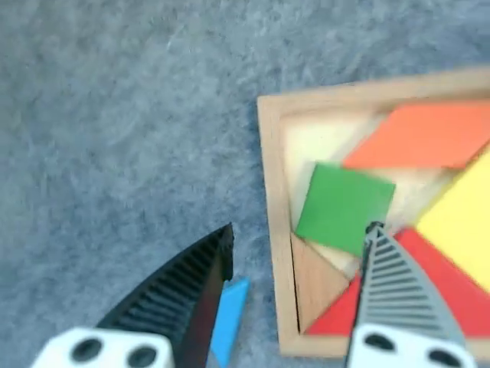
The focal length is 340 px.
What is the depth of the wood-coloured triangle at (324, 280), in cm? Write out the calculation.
Physical size: about 2.4 cm
Edge pixels: (295, 283), (347, 278)
Apparent size = sqrt((347 - 295)^2 + (283 - 278)^2) = 52 px
Distance from the camera = focal length * physical size / apparent size = 340 * 2.4 / 52 = 15.7 cm
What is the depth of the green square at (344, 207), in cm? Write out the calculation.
Physical size: about 3.5 cm
Edge pixels: (332, 246), (357, 171)
Apparent size = sqrt((357 - 332)^2 + (246 - 171)^2) = 79 px
Distance from the camera = focal length * physical size / apparent size = 340 * 3.5 / 79 = 15.1 cm
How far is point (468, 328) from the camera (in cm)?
15.0
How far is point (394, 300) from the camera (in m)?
0.086
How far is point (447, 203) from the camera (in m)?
0.146
